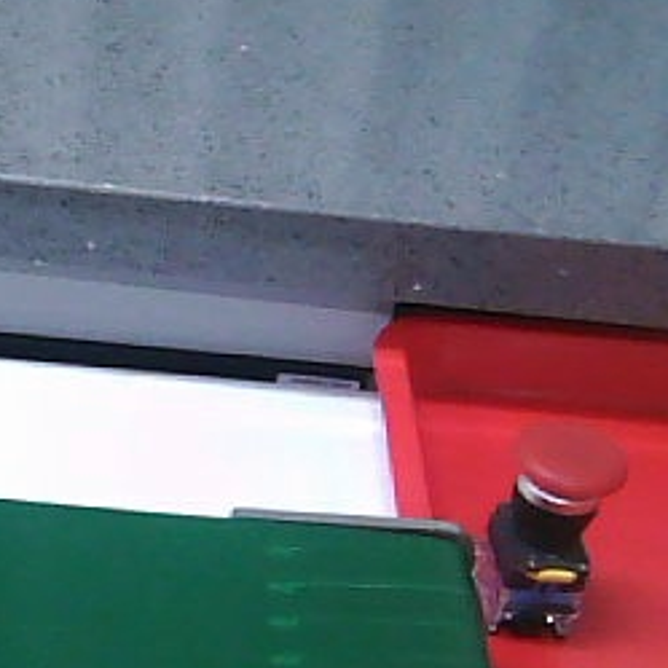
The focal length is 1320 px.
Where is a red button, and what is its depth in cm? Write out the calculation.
Position in the image: (575, 462)
Endpoints: (519, 461), (626, 461)
Size in pixels = 626 - 519 = 107 px
Actual size ~ 3.6 cm
Distance = focal length * actual size / size in pixels = 1320 * 3.6 / 107 = 44.4 cm
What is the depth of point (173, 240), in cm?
54.6
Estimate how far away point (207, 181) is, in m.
0.546
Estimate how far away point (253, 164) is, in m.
0.561
